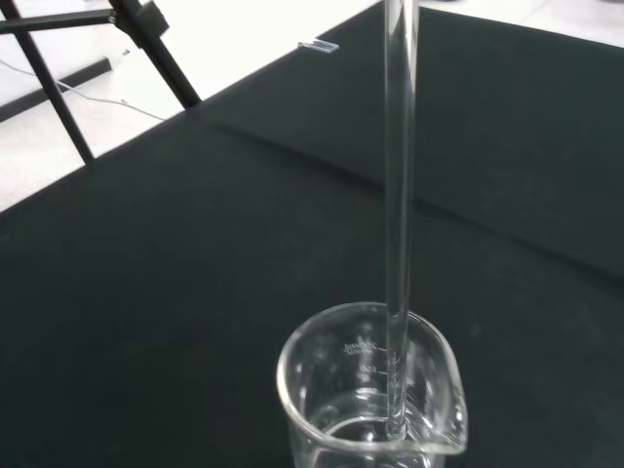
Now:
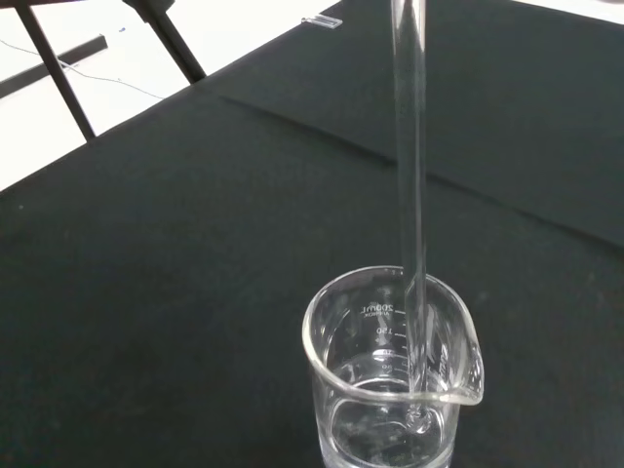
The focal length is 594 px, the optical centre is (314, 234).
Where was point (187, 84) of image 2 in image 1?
[181, 109]
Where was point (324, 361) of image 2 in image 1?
[301, 403]
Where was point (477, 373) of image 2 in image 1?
[459, 421]
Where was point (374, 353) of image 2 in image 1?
[358, 391]
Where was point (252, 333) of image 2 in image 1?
[235, 368]
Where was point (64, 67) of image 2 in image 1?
[66, 90]
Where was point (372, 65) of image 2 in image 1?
[367, 91]
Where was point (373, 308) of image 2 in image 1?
[356, 346]
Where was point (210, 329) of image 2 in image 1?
[192, 362]
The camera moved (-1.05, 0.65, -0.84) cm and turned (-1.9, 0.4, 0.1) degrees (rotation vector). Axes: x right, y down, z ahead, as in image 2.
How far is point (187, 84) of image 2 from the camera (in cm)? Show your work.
Match in image 1: (181, 109)
Lens distortion: small
Without the rotation = (181, 109) rotated by (1.9, -0.4, -0.1) degrees = (175, 88)
Parallax in x = 175 − 187 = -12 px
Pixels from centre = 175 − 314 = -139 px
Depth = (focal length × move right − pixels from centre × move ahead) / parallax = (594 × (-1.05) − (-139) × (-0.84)) / (-12) = (-623.7 − 116.76) / (-12) = -740.46 / (-12) = 61.7 cm
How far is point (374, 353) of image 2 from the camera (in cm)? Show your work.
Match in image 1: (358, 391)
Lens distortion: small
Without the rotation = (358, 391) rotated by (1.9, -0.4, -0.1) degrees = (354, 370)
Parallax in x = 354 − 374 = -20 px
Pixels from centre = 354 − 314 = 40 px
Depth = (focal length × move right − pixels from centre × move ahead) / parallax = (594 × (-1.05) − 40 × (-0.84)) / (-20) = (-623.7 − (-33.6)) / (-20) = -590.1 / (-20) = 29.5 cm
